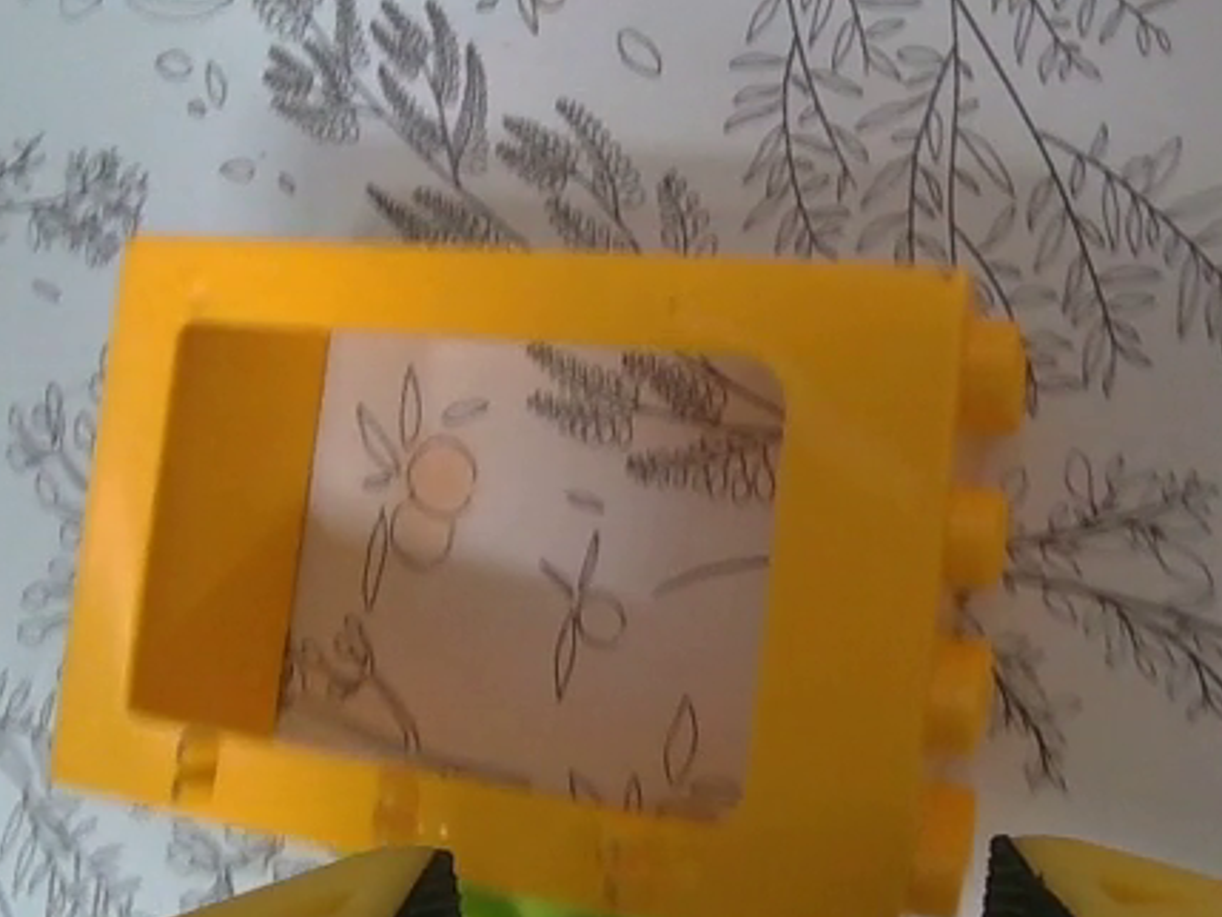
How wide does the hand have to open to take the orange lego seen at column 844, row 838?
6.2 centimetres.
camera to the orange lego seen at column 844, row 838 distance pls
10.0 centimetres.
